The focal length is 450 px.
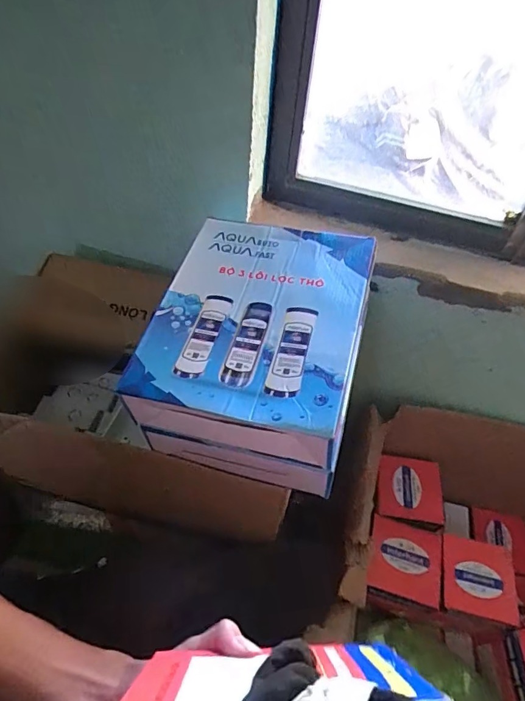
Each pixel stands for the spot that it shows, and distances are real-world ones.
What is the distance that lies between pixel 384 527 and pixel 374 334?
34.5cm

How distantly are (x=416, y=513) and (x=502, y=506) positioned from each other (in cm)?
32.6

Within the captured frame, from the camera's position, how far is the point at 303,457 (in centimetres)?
46.8

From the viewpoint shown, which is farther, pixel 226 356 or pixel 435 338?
pixel 435 338

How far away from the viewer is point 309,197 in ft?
2.23

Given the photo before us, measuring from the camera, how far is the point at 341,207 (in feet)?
2.21

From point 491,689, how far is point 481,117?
244.0cm

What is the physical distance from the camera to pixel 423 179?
7.498 ft

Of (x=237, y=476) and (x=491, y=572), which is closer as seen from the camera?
(x=237, y=476)

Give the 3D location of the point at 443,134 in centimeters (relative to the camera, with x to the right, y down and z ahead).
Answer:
(81.7, -97.7, 205.3)

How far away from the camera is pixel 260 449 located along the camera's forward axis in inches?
18.69

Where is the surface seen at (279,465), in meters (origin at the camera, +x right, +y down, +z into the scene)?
(0.019, 0.124, 0.491)

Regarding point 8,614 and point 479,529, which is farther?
point 479,529

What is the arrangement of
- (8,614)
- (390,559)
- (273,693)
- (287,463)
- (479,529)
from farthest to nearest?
(479,529) > (390,559) > (287,463) > (8,614) > (273,693)

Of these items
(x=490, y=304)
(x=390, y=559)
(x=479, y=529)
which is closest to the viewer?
(x=490, y=304)

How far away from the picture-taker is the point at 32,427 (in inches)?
23.00

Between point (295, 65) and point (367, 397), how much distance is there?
510 millimetres

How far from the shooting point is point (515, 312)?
0.61 meters

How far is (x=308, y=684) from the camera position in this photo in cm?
19.1

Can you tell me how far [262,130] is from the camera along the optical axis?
1.972 feet

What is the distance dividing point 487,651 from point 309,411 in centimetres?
69.1

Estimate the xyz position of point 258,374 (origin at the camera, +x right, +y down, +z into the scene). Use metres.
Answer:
(-0.004, 0.024, 0.453)

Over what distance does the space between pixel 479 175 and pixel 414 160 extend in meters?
0.40
